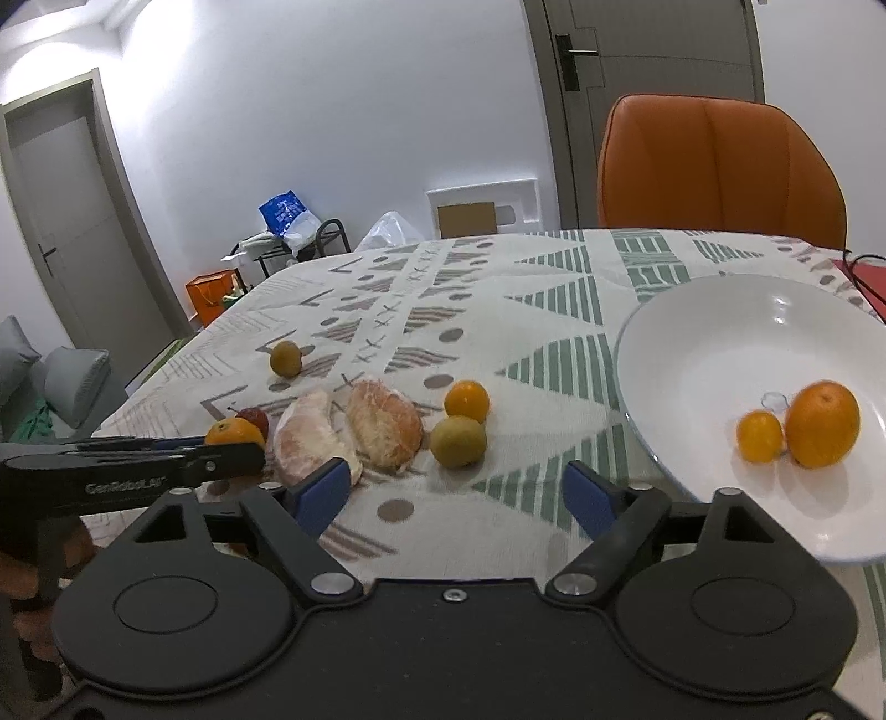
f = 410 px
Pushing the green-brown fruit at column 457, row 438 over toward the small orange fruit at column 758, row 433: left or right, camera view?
right
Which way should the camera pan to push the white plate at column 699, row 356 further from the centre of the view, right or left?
left
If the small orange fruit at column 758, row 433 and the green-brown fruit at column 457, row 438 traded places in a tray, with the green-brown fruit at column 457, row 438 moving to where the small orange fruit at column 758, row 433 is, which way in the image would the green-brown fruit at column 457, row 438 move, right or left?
right
